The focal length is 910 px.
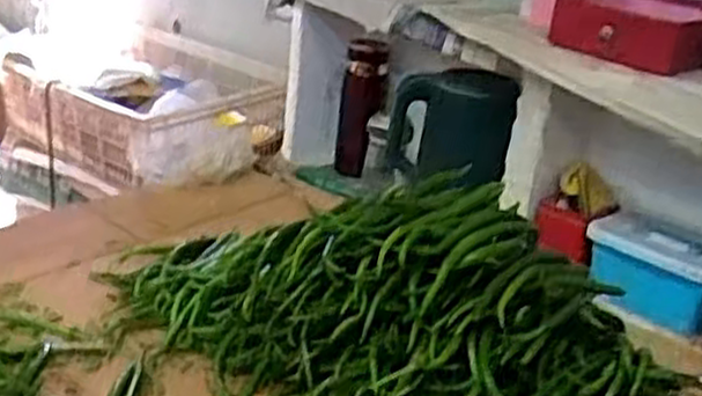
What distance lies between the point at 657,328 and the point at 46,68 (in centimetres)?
161.6

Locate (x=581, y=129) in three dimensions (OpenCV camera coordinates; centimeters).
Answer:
(30.1, -9.0, 121.3)

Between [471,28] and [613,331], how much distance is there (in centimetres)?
47.0

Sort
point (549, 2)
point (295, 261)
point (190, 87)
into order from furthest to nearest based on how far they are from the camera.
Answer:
1. point (190, 87)
2. point (549, 2)
3. point (295, 261)

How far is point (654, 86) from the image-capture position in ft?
3.46

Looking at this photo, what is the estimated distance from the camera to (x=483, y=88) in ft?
4.29

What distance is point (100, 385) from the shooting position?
97.3 cm

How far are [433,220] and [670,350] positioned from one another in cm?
46.8

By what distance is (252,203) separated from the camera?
4.777ft

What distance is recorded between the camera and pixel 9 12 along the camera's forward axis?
274.6 centimetres

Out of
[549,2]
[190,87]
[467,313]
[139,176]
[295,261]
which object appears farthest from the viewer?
[190,87]

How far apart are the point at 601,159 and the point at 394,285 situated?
0.48 meters

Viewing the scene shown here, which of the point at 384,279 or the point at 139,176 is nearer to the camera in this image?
the point at 384,279

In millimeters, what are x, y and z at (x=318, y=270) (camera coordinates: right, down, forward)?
(-33, 74, 933)

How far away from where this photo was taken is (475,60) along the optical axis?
4.102ft

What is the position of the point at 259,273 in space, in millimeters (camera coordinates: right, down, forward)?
(-100, 83, 994)

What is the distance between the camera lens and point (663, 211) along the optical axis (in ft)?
4.08

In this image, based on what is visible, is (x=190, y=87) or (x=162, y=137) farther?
(x=190, y=87)

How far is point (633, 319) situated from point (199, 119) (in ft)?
2.54

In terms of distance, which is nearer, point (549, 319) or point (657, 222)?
point (549, 319)

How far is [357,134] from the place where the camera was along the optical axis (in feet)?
5.21

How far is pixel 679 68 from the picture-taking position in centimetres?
108.4

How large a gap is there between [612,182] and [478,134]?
0.22 metres
